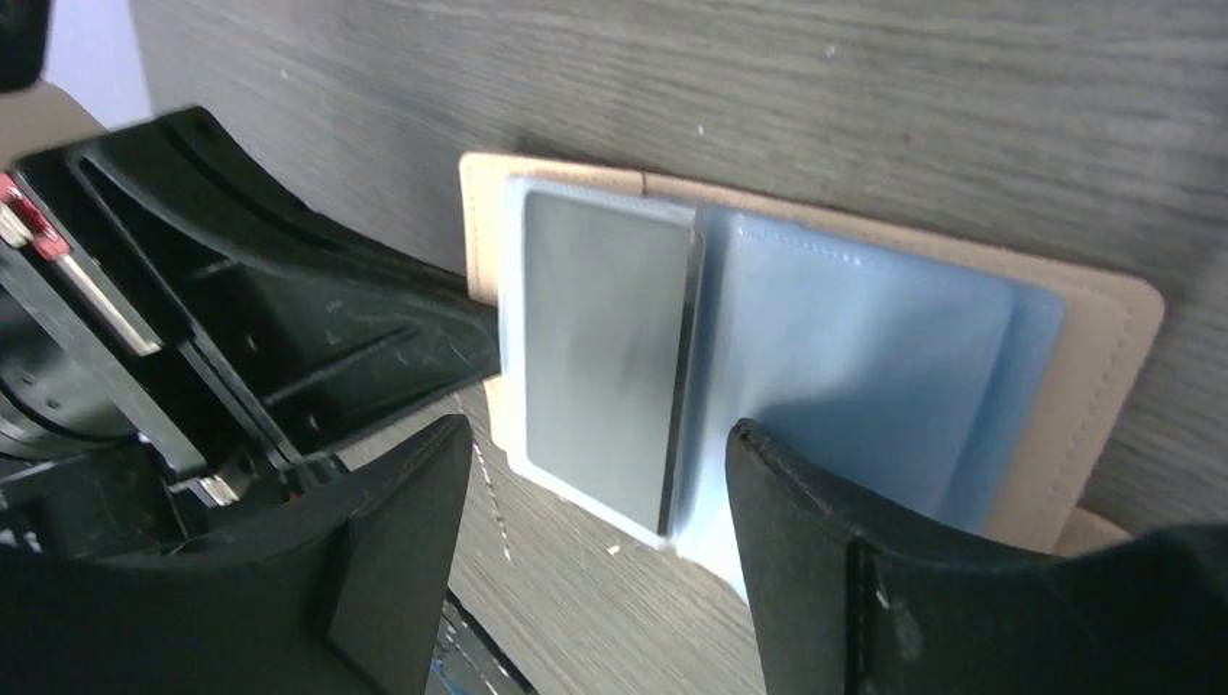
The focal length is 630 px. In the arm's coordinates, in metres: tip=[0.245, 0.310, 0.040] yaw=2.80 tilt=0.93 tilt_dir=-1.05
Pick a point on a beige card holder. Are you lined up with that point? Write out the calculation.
Beige card holder: pixel (1114, 304)
Where the gripper would land if lowered straight down: (638, 412)
Error right in the picture ≈ 0.088 m
Error up in the picture ≈ 0.041 m
Picture right, in the arm's axes = (cos(yaw), sin(yaw)) = (cos(2.80), sin(2.80)) = (-0.942, 0.335)
Picture up, in the arm's axes = (-sin(yaw), cos(yaw)) = (-0.335, -0.942)
Move = error right × picture right + error up × picture up = 0.088 × (-0.942, 0.335) + 0.041 × (-0.335, -0.942) = (-0.097, -0.009) m
New position = tip + move = (0.245, 0.310) + (-0.097, -0.009) = (0.148, 0.301) m
Length of the move = √((-0.097)² + (-0.009)²) = 0.097 m
Lined up (within 0.02 m)? 0.097 ≥ 0.02, so no
